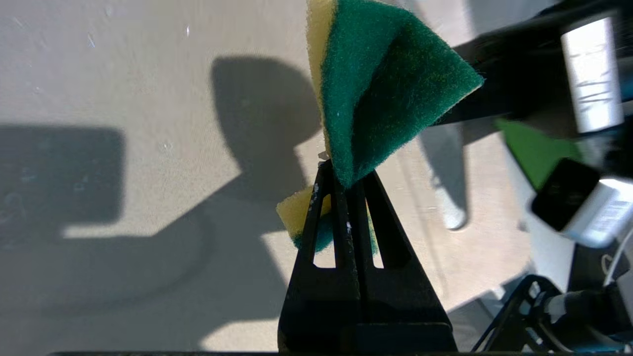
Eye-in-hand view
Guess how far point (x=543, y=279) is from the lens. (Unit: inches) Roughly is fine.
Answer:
23in
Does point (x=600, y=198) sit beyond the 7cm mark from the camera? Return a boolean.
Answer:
True
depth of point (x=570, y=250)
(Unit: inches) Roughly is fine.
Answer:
28in
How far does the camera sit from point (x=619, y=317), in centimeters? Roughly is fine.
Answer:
44cm
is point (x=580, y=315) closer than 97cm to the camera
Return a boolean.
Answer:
True
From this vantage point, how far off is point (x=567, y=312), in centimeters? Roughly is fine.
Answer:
49cm
